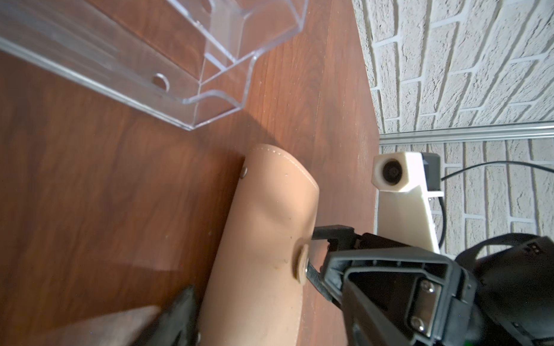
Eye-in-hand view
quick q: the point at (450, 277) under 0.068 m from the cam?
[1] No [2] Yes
1

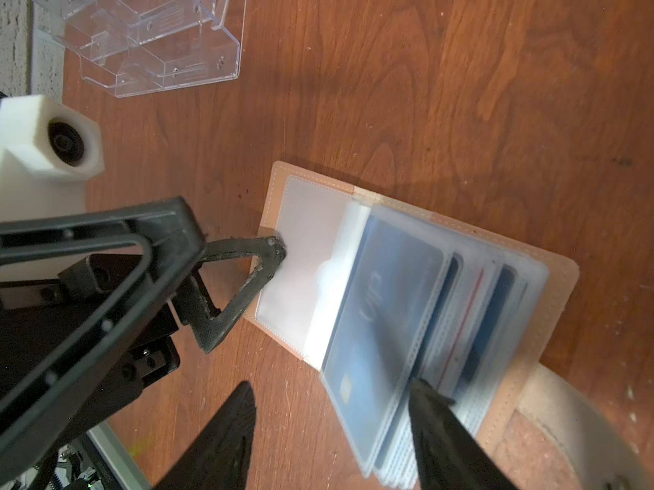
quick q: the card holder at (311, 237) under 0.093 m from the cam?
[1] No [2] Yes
1

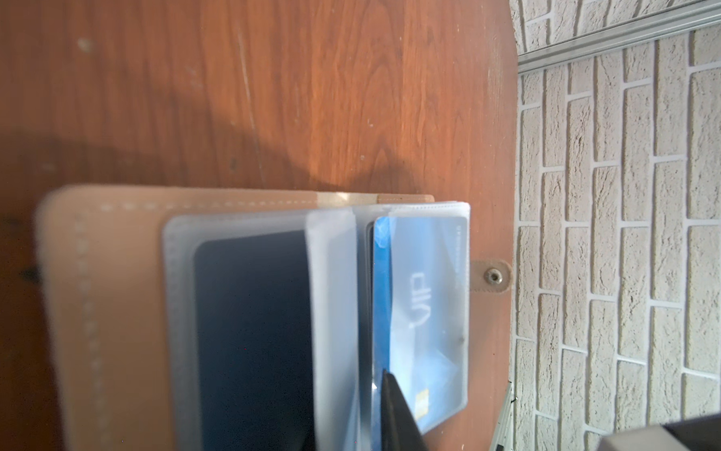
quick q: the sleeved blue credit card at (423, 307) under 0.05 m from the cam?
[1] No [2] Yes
1

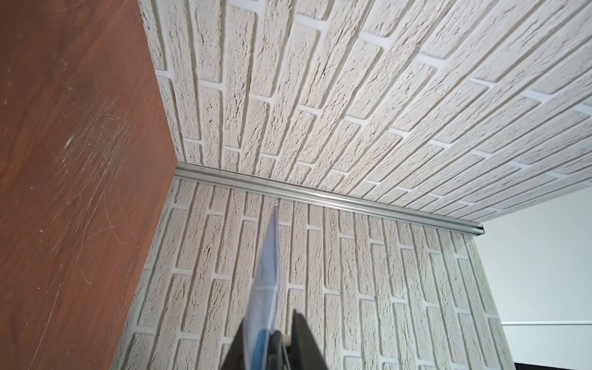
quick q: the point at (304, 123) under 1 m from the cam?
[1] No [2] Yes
2

